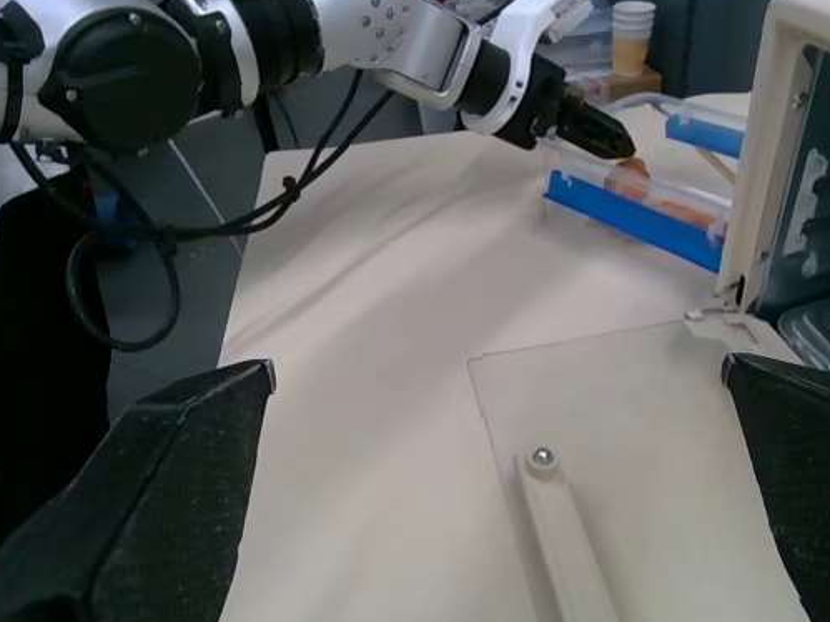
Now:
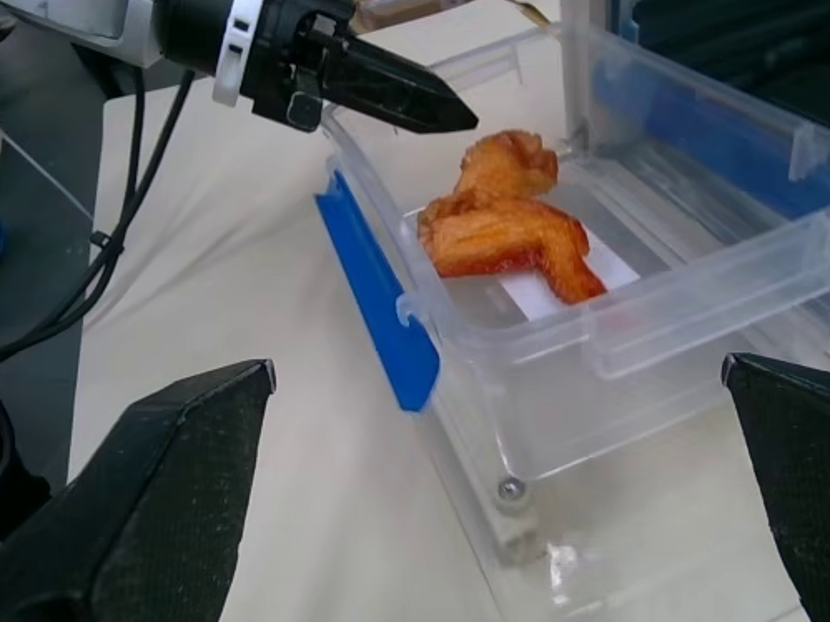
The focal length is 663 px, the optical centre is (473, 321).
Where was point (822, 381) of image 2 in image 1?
on the gripper
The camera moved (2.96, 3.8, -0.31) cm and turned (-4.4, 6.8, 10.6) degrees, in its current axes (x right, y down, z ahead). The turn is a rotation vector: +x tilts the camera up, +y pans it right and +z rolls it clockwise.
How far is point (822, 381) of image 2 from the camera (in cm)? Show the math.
In image 1: it moves with the camera, so can't triangulate
Depth by eye ≈ 8.1 cm
